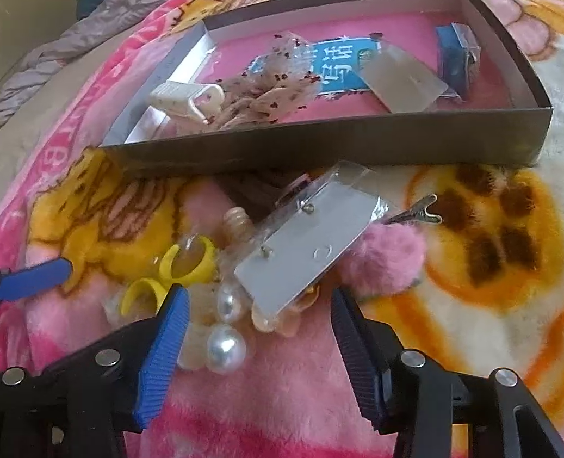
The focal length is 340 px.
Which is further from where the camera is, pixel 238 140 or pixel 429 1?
pixel 429 1

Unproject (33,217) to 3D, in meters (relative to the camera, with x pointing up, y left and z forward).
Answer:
(0.008, 0.236, 0.254)

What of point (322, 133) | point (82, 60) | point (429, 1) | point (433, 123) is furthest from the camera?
point (82, 60)

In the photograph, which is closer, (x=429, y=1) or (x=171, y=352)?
(x=171, y=352)

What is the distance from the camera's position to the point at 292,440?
0.128m

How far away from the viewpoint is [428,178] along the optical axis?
0.169 m

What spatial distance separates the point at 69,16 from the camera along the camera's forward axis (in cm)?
190.9

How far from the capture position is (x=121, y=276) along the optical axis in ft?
0.667

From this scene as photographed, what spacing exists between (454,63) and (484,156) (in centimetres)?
6.2

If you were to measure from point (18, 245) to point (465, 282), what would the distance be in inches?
15.60

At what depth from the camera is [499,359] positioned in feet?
0.385

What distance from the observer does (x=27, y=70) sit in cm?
72.2

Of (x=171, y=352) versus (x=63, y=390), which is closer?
(x=63, y=390)

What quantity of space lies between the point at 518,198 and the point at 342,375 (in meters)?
0.127

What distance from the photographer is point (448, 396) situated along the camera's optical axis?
0.187 feet

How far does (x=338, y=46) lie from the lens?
264 millimetres

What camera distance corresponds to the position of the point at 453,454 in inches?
4.08

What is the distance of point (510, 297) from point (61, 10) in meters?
3.082

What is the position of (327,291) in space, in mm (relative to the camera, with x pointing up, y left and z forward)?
(-30, -22, 158)

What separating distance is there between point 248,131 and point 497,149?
139mm

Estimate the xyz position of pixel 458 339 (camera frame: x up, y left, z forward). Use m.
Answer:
(-0.050, -0.079, 0.129)

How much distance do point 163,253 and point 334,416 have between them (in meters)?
0.140

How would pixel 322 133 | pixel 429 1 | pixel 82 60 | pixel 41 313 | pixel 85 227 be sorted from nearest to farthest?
pixel 322 133, pixel 41 313, pixel 85 227, pixel 429 1, pixel 82 60
